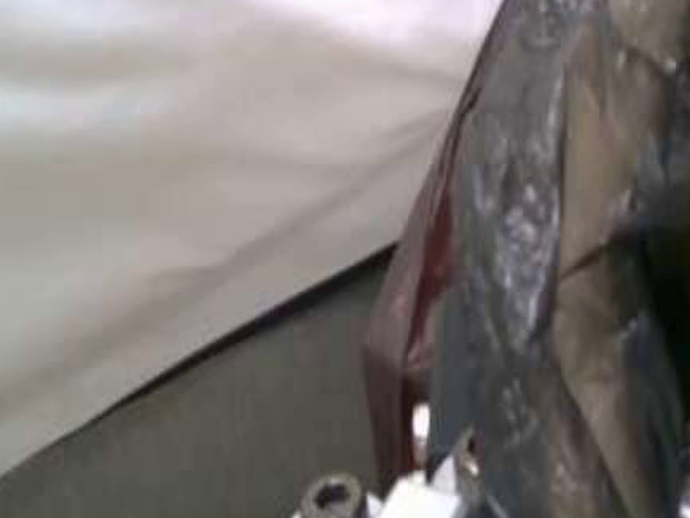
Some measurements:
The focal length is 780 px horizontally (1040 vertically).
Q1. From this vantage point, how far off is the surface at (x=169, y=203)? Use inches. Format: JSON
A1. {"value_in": 11.7}

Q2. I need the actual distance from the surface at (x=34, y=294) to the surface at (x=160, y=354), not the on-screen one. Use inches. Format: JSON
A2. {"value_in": 2.4}

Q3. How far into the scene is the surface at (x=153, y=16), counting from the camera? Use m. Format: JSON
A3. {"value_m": 0.266}

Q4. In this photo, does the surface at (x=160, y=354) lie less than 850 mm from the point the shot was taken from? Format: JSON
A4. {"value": true}

